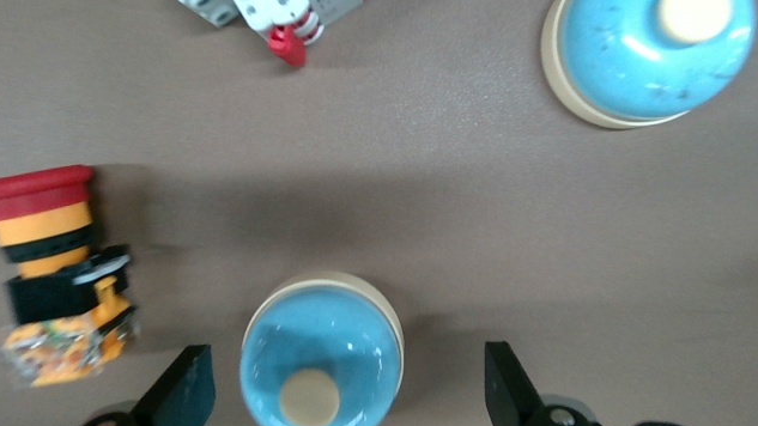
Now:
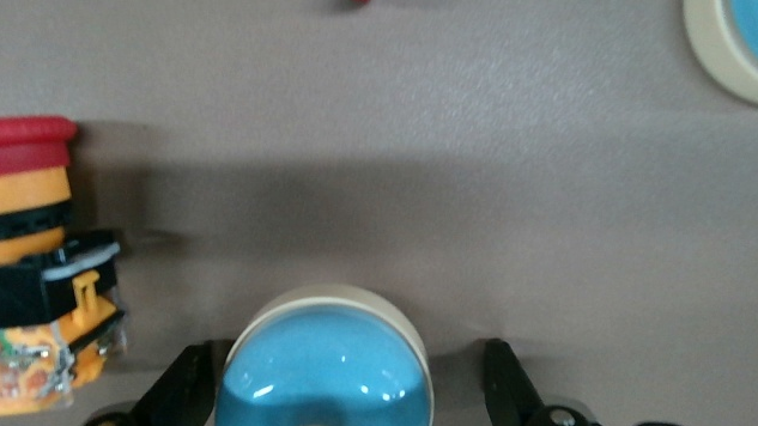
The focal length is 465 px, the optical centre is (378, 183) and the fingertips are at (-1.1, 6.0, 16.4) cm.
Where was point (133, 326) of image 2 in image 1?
[144, 317]
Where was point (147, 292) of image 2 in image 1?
[152, 291]
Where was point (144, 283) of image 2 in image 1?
[150, 283]
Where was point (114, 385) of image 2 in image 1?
[131, 363]
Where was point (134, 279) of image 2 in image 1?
[142, 281]
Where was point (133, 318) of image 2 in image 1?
[143, 311]
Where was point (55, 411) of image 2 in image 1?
[90, 378]
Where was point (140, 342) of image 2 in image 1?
[149, 329]
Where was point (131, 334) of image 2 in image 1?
[142, 324]
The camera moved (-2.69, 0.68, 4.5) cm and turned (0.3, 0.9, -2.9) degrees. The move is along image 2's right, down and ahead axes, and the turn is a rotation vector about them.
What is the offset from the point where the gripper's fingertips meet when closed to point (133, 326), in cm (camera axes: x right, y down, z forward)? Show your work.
In image 1: (144, 317)
Lens distortion: small
With the camera's turn undone = (144, 317) rotated by (-0.3, -0.9, 2.9) degrees = (128, 308)
Parallax in y = 308 - 326 = -18 px
Pixels from centre = 308 - 183 = 125 px
Depth = (focal length · move down - pixels from centre · move ahead) / parallax = (465 · 0.68 - 125 · 4.5) / (-18) = (316.2 - 562.5) / (-18) = -246.3 / (-18) = 13.7 cm
Right of the camera = (x - centre x) · depth / focal length = (133 - 378) · 13.7 / 465 = -7.2 cm
Down from the camera = (y - centre y) · depth / focal length = (326 - 183) · 13.7 / 465 = 4.2 cm
Offset = (right, down, depth) - fingertips = (-7.2, 4.2, 13.7) - (-1.1, 6.0, 16.4) = (-6.1, -1.8, -2.7) cm
Would the fingertips close on that exact spot? no
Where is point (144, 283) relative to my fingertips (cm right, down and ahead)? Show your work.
In image 1: (150, 283)
Lens distortion: small
With the camera's turn undone = (150, 283) rotated by (-0.3, -0.9, 2.9) degrees = (136, 274)
Parallax in y = 274 - 283 = -9 px, too small to triangulate
Depth by eye ≈ 14.4 cm
Right of the camera = (x - centre x) · depth / focal length = (144 - 378) · 14.4 / 465 = -7.2 cm
Down from the camera = (y - centre y) · depth / focal length = (283 - 183) · 14.4 / 465 = 3.1 cm
Offset = (right, down, depth) - fingertips = (-7.2, 3.1, 14.4) - (-1.1, 6.0, 16.4) = (-6.1, -2.9, -2.0) cm
Would the fingertips close on that exact spot? no
